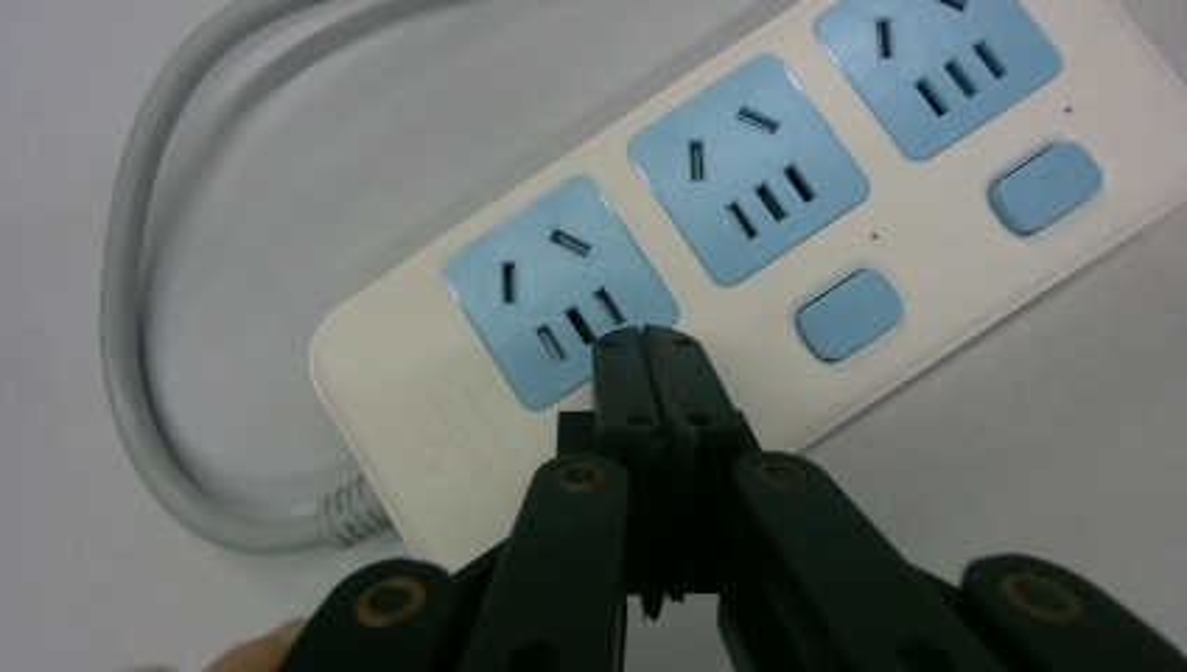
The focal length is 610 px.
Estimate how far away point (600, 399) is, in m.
0.08
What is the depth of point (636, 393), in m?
0.08
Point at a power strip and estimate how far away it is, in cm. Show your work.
Position in the image: (916, 149)
Opposite edges: (656, 98), (855, 409)
Size in pixels = √((855 − 656)² + (409 − 98)²) = 369 px
Real size ≈ 6.9 cm
Distance = focal length × real size / size in pixels = 610 × 6.9 / 369 = 11.4 cm
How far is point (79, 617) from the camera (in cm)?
14.6
